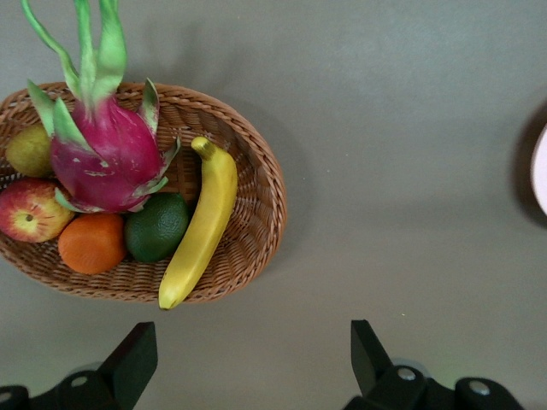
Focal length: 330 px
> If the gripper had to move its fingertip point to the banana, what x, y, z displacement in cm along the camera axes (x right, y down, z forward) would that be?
(-8.7, 0.7, 20.0)
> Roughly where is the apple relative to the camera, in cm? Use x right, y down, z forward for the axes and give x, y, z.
(-25.1, 1.1, 33.8)
